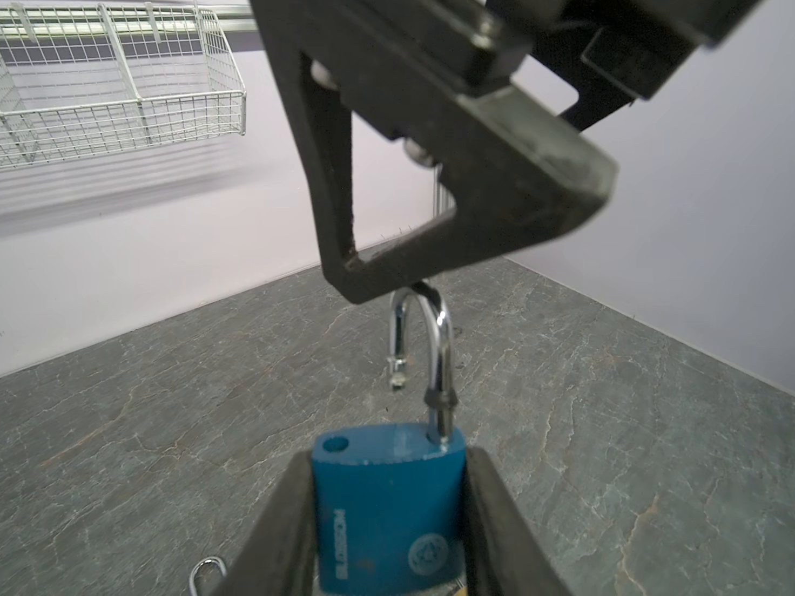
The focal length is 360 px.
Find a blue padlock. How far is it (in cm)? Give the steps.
Position in the image: (388, 471)
Endpoints: (315, 444), (462, 435)
Size in pixels = √((462 - 315)² + (444 - 435)²) = 147 px
Actual size ≈ 3.6 cm
Distance from the camera = focal length × actual size / size in pixels = 360 × 3.6 / 147 = 8.8 cm
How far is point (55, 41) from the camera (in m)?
0.42
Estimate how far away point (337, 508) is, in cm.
8.2
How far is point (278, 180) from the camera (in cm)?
65.1
